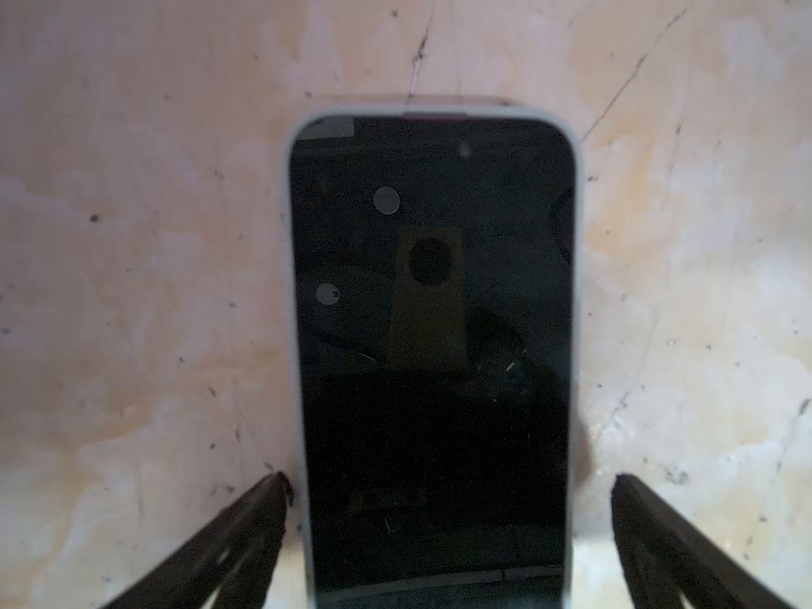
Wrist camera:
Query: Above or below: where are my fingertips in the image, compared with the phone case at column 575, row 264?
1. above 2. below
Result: 2. below
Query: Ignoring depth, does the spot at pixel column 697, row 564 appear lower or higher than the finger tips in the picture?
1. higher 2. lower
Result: 2. lower
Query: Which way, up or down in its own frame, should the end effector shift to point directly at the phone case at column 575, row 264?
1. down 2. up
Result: 2. up
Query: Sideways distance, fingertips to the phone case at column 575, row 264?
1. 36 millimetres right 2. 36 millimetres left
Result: 1. 36 millimetres right
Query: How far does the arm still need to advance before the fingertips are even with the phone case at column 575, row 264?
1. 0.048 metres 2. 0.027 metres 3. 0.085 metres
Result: 2. 0.027 metres
